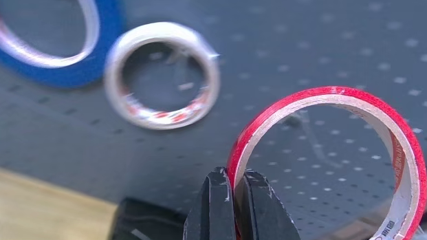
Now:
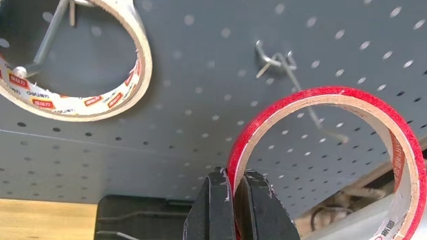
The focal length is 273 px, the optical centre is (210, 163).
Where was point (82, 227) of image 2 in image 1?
[100, 221]
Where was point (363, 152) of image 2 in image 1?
[343, 199]
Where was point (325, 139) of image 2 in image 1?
[316, 182]
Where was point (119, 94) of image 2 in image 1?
[182, 114]
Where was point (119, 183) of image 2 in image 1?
[144, 188]
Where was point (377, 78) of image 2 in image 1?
[360, 140]
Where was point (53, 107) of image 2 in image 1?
[135, 113]
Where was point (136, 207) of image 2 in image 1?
[151, 213]
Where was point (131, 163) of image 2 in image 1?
[162, 172]
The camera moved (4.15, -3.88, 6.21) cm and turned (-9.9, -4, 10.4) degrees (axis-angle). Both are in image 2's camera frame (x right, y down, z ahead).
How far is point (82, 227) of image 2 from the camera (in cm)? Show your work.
In image 1: (100, 221)
Lens distortion: small
With the camera's turn undone = (100, 221) rotated by (9.9, 4, -10.4) degrees = (131, 189)
Shift in x = 131 - 82 = 49 px
Pixels from centre = 131 - 210 = -79 px
Depth = (focal length * move right - pixels from centre * move ahead) / shift = (273 * 4.15 - (-79) * 6.21) / 49 = (1132.95 - (-490.59)) / 49 = 1623.54 / 49 = 33.1 cm
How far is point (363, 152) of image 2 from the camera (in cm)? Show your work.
In image 1: (343, 199)
Lens distortion: small
With the camera's turn undone = (343, 199) rotated by (9.9, 4, -10.4) degrees = (368, 125)
Shift in y = 125 - 152 = -27 px
Pixels from centre = 125 - 163 = -38 px
Depth = (focal length * move down - pixels from centre * move ahead) / shift = (273 * (-3.88) - (-38) * 6.21) / (-27) = (-1059.24 - (-235.98)) / (-27) = -823.26 / (-27) = 30.5 cm
